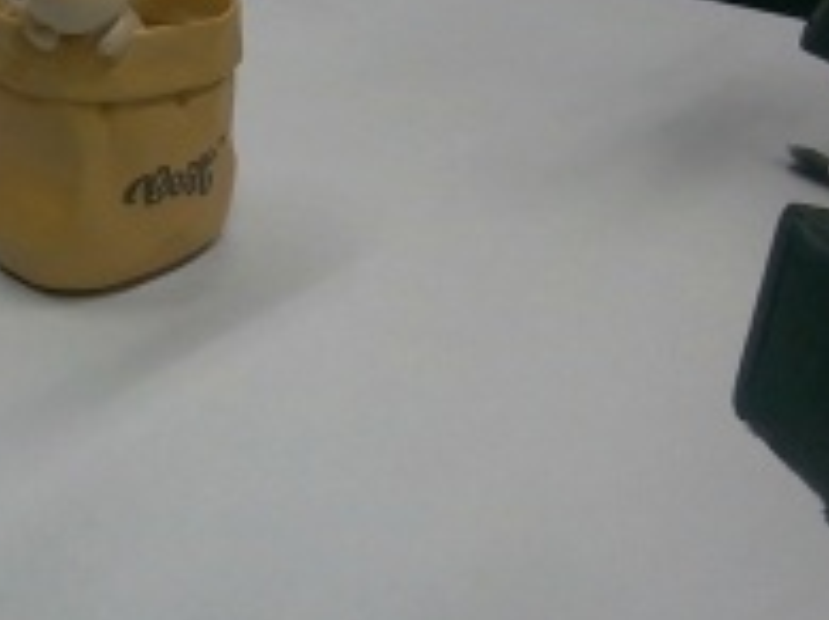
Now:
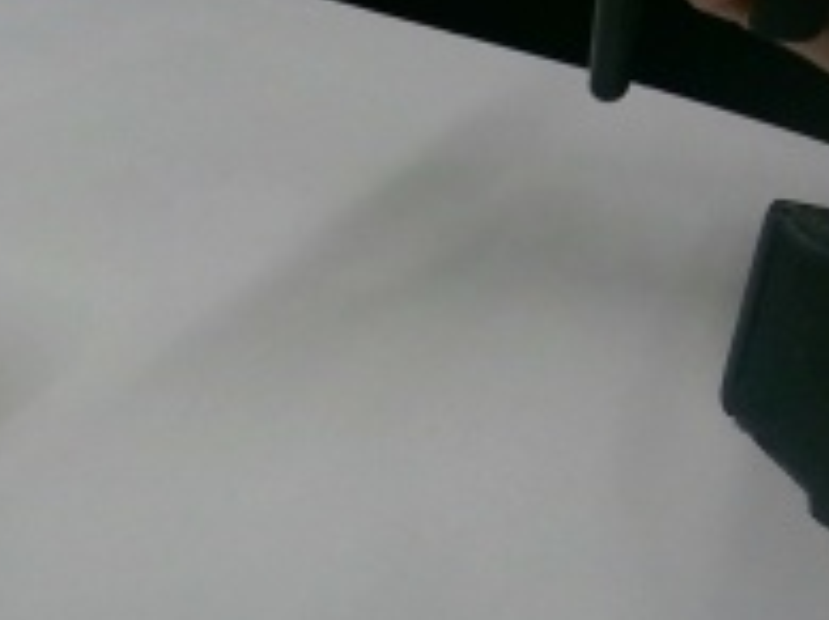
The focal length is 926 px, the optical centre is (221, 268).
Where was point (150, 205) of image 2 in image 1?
[429, 134]
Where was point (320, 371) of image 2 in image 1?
[606, 272]
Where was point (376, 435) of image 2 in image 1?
[665, 326]
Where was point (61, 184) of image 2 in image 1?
[345, 114]
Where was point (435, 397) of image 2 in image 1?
[725, 302]
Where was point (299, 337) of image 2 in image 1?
[582, 244]
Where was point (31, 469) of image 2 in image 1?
[342, 320]
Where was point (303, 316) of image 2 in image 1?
[585, 228]
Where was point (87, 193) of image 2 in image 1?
[369, 122]
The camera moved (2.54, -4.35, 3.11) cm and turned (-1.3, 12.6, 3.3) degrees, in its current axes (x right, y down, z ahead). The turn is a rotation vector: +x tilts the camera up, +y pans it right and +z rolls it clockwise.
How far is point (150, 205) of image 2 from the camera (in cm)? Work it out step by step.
Match in image 1: (429, 134)
Lens distortion: small
With the camera's turn undone = (429, 134) rotated by (1.3, -12.6, -3.3) degrees = (214, 110)
Shift in y = 110 - 205 = -95 px
Pixels from centre = 110 - 268 = -158 px
Depth = (focal length × move down - pixels from centre × move ahead) / shift = (926 × (-4.35) - (-158) × 3.11) / (-95) = (-4028.1 - (-491.38)) / (-95) = -3536.72 / (-95) = 37.2 cm
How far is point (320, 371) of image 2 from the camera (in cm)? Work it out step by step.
Match in image 1: (606, 272)
Lens distortion: small
With the camera's turn undone = (606, 272) rotated by (1.3, -12.6, -3.3) degrees = (383, 236)
Shift in y = 236 - 371 = -135 px
Pixels from centre = 236 - 268 = -32 px
Depth = (focal length × move down - pixels from centre × move ahead) / shift = (926 × (-4.35) - (-32) × 3.11) / (-135) = (-4028.1 - (-99.52)) / (-135) = -3928.58 / (-135) = 29.1 cm
